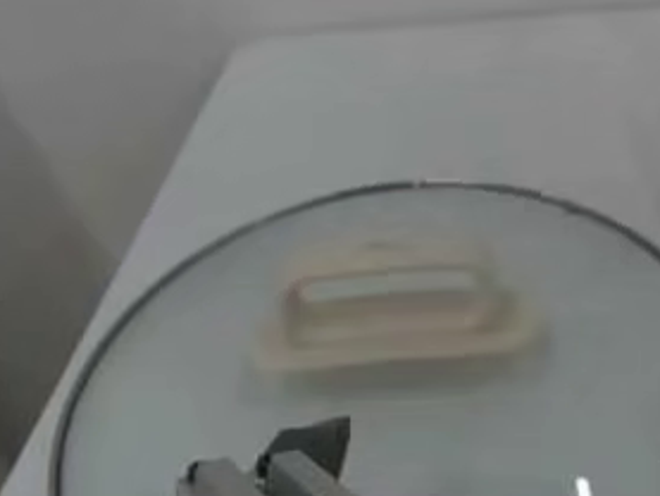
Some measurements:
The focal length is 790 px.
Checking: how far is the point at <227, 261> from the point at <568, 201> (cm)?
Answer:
About 17.7 centimetres apart.
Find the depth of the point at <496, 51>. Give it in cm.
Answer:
The camera is 55.8 centimetres from the point at <496, 51>.
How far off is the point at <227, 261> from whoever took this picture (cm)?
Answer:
40.3 centimetres.
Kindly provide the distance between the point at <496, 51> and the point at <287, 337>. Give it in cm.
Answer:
Around 33.6 centimetres, point to point.
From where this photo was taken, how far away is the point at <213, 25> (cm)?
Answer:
Looks like 63.1 centimetres.
